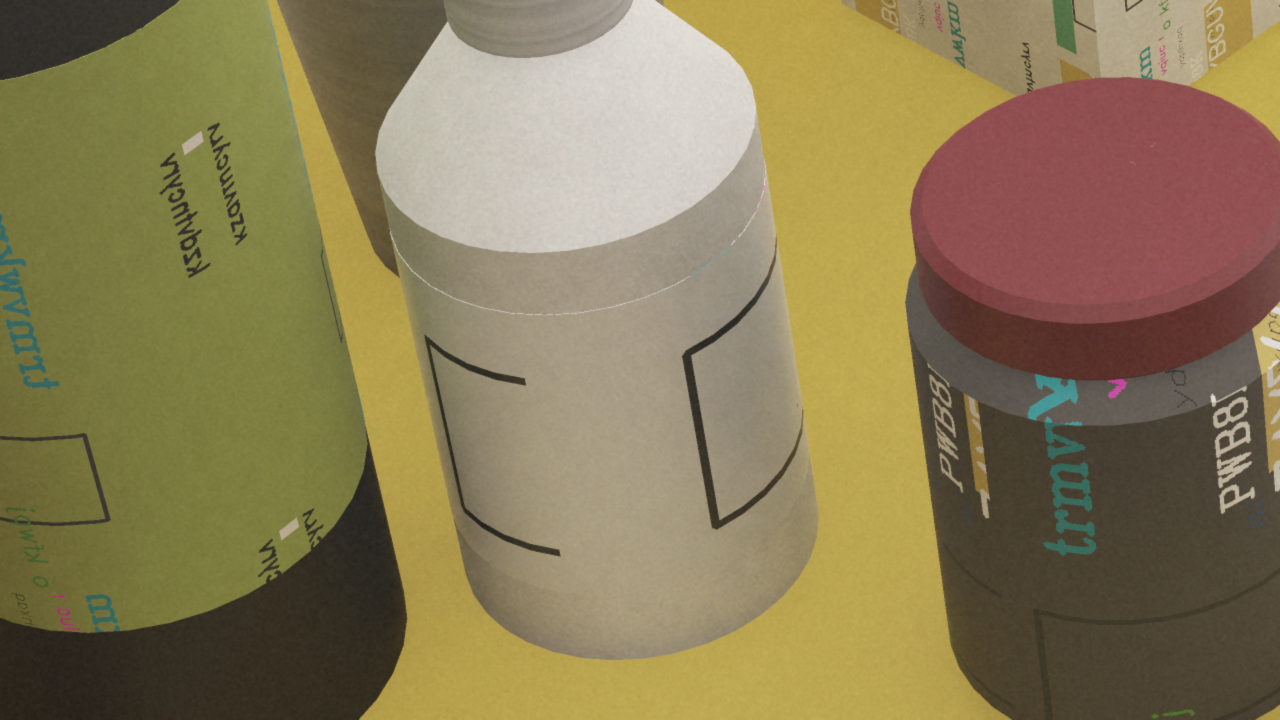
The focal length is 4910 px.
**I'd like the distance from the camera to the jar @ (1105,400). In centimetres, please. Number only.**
73.6

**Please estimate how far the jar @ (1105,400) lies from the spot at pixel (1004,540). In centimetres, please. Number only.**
3.6

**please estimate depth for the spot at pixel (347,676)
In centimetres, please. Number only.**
81.2

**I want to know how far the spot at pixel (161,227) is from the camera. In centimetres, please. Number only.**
73.8

